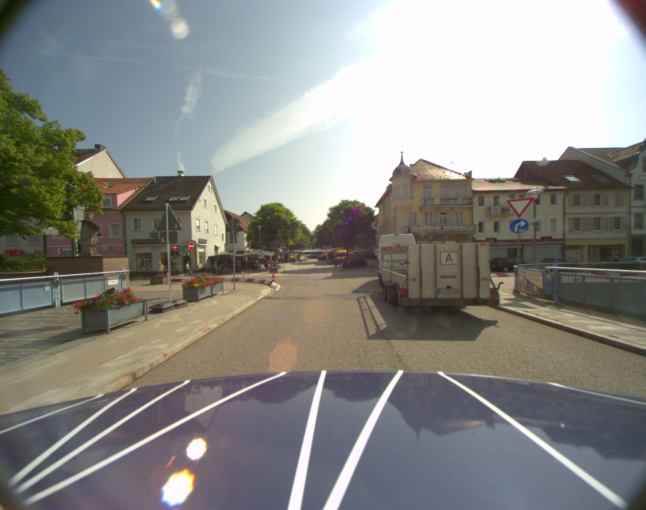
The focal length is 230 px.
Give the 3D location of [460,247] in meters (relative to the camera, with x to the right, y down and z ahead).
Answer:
(16.15, -1.14, 26.94)

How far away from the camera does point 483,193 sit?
26339mm

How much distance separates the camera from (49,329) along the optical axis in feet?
17.6

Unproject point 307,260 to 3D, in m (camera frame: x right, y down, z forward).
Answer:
(-4.23, 0.66, 56.58)

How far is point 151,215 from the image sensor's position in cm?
2621

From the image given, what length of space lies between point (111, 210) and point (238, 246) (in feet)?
59.1

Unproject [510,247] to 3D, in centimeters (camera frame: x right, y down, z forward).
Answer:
(2206, -120, 2689)

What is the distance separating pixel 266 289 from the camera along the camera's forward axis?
37.7 ft

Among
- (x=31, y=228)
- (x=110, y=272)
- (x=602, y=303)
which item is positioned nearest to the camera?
(x=602, y=303)

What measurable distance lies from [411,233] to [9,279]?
2874 cm

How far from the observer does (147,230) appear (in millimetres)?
26254

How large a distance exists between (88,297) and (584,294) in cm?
1494

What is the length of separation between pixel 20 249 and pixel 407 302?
42.3 metres

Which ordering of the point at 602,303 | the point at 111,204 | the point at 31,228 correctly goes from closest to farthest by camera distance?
1. the point at 602,303
2. the point at 31,228
3. the point at 111,204

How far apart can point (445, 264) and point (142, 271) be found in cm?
3193

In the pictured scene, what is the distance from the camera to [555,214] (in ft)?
88.8

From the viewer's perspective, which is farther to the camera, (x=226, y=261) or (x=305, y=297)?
(x=226, y=261)

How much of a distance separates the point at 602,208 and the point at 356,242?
29.4 metres

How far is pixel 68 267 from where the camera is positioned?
29.3 ft

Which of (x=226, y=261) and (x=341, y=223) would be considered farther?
(x=226, y=261)

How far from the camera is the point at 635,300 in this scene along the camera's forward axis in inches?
184

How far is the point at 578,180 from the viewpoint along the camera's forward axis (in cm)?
2814

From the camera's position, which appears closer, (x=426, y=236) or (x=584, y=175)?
(x=426, y=236)
